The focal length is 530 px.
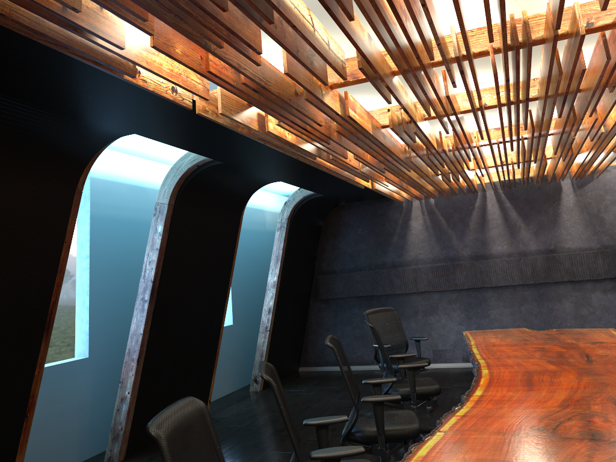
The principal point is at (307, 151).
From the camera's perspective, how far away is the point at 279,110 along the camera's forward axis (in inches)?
153

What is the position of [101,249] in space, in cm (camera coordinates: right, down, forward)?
(-253, 120, 645)

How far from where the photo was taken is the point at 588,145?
6.48m

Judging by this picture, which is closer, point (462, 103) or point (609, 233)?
point (462, 103)

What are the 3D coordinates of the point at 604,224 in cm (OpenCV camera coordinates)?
(486, 119, 863)

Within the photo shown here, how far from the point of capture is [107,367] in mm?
6236

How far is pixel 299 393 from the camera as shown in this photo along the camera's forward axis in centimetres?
813

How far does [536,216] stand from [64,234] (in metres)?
7.51

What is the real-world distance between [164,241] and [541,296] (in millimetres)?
6353

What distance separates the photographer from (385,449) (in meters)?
4.08

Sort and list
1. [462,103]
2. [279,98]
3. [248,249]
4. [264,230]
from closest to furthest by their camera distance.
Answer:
1. [279,98]
2. [462,103]
3. [248,249]
4. [264,230]

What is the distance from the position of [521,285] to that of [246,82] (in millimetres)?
7427

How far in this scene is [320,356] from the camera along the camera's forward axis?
9.95 m

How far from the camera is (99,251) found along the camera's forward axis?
6.42m

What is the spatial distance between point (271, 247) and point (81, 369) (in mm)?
5350

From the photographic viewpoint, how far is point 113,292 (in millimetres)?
6537

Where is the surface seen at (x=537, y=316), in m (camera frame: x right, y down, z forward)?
(3.80, 2.73, 8.74)

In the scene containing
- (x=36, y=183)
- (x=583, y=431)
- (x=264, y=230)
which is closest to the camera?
(x=583, y=431)

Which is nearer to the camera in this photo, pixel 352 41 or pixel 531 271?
pixel 352 41

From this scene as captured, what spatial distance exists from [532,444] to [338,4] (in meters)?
2.34

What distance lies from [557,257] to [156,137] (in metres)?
7.11

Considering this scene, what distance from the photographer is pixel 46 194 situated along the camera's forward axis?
4360 mm

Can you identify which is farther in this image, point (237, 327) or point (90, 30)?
point (237, 327)
